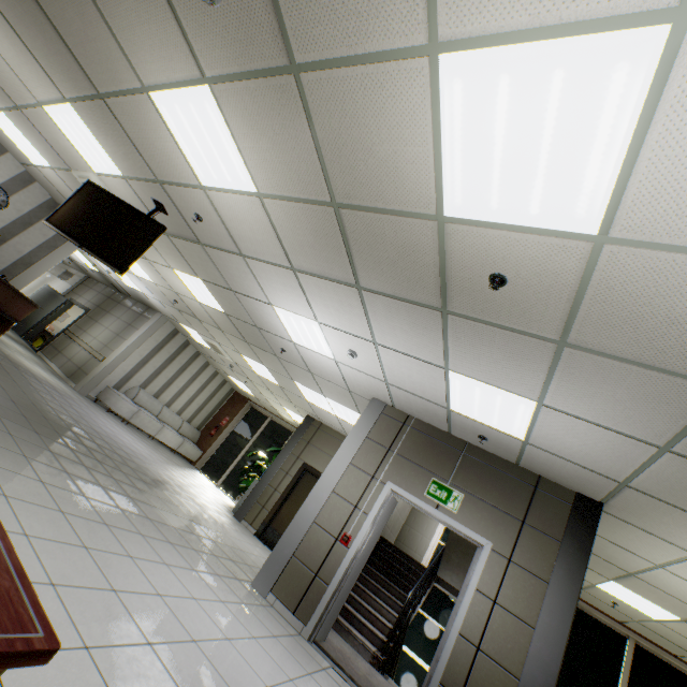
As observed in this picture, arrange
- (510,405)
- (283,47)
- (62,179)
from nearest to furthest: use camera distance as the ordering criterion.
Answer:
(283,47) < (510,405) < (62,179)

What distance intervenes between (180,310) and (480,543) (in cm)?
892

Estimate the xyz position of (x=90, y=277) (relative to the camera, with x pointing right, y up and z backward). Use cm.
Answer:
(-1066, 278, -1448)

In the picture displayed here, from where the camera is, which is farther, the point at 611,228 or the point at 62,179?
the point at 62,179

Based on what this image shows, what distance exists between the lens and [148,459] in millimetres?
8008

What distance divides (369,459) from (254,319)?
3335 millimetres

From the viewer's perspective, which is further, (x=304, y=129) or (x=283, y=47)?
(x=304, y=129)

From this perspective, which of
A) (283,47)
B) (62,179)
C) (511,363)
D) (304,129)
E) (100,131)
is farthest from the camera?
(62,179)

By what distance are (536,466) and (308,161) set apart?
181 inches

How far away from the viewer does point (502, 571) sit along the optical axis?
419cm

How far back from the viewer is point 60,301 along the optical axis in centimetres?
1354

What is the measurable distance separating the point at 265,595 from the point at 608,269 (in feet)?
17.5

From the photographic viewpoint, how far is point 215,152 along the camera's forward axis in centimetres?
347

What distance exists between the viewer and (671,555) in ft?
14.2

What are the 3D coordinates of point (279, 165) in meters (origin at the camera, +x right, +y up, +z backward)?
(-0.57, 1.60, -3.09)

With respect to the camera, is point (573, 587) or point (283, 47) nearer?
point (283, 47)

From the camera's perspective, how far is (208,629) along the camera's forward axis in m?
2.87

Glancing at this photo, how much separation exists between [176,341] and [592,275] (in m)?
12.5

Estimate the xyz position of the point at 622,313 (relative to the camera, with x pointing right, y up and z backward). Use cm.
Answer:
(186, 20, -230)

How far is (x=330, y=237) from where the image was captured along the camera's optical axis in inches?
136

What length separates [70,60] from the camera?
3693mm

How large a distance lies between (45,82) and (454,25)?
5.35 metres

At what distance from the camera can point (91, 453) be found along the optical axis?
524cm
